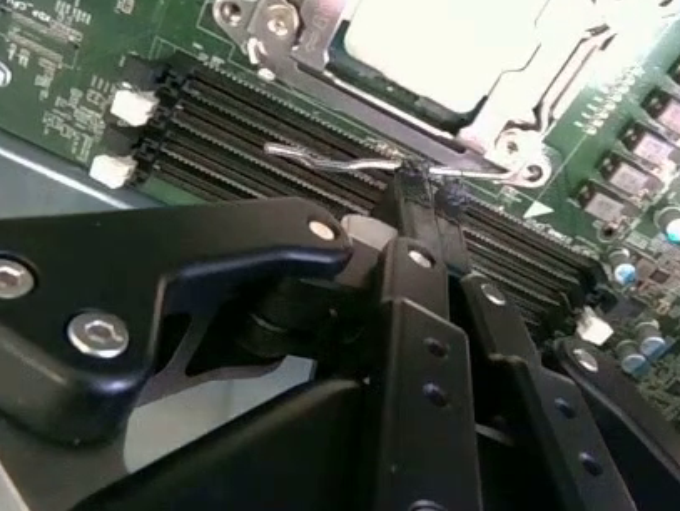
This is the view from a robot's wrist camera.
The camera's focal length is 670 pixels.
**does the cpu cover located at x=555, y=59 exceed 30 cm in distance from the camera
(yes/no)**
No.

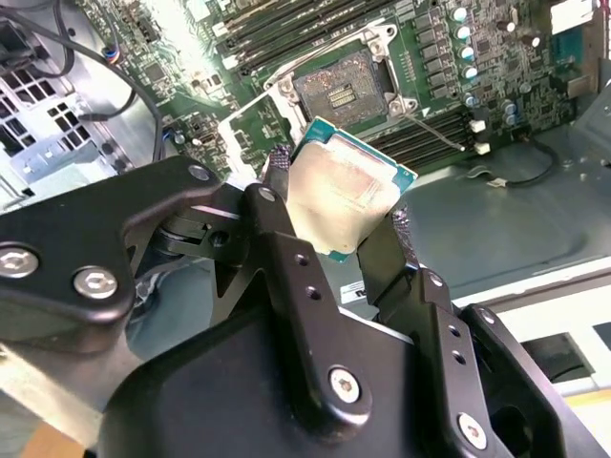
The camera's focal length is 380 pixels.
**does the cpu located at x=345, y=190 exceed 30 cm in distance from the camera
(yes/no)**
No.

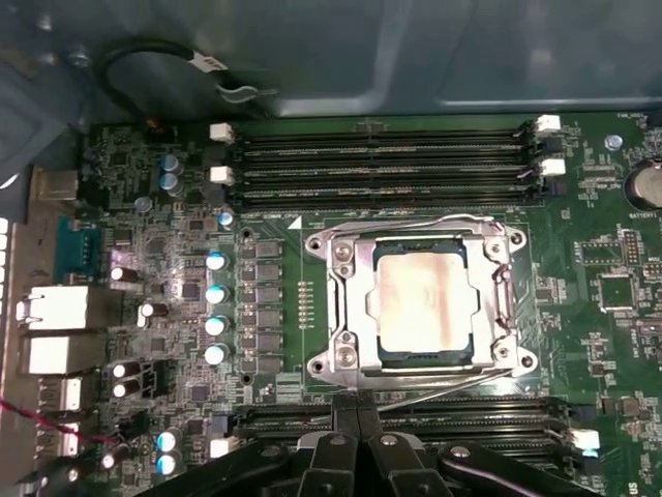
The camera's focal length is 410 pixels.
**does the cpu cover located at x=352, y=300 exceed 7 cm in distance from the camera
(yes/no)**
Yes.

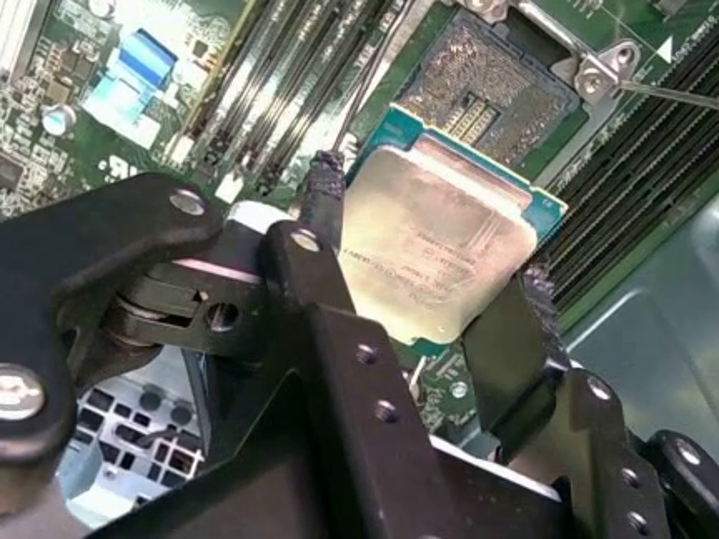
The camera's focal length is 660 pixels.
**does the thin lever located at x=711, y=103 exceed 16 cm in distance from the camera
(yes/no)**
Yes.

